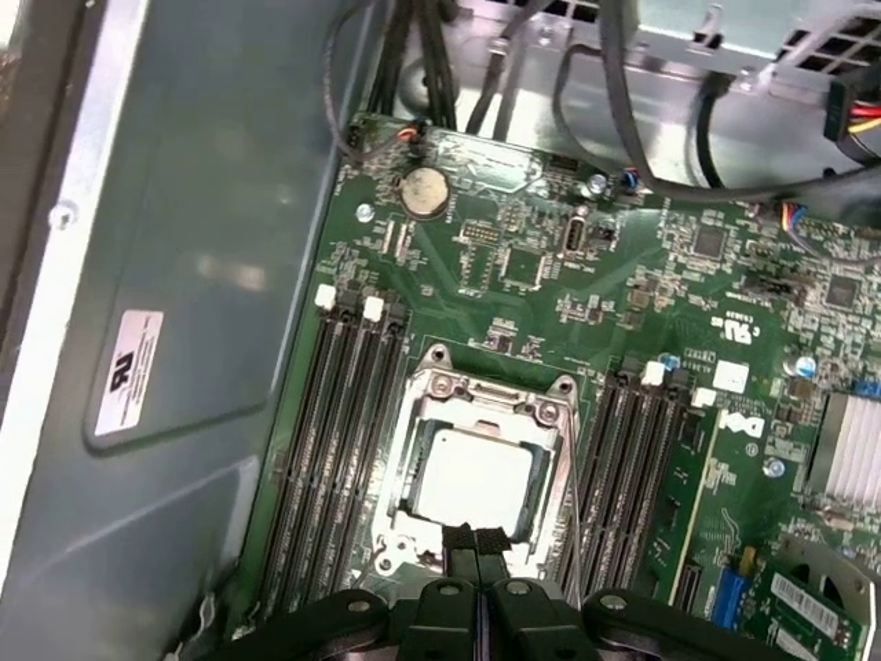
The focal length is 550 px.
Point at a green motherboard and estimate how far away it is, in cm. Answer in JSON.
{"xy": [503, 258], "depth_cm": 23.5}
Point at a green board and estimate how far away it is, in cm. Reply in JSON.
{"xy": [525, 310], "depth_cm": 23.4}
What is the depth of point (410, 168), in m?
0.233
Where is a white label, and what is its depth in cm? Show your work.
Location: (139, 327)
Edges: (116, 430), (143, 312)
Apparent size = √((143 − 116)² + (430 − 312)²) = 121 px
Physical size ≈ 3.0 cm
Distance = focal length × physical size ÷ apparent size = 550 × 3.0 ÷ 121 = 13.6 cm
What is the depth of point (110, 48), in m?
0.091
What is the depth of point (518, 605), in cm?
10.3
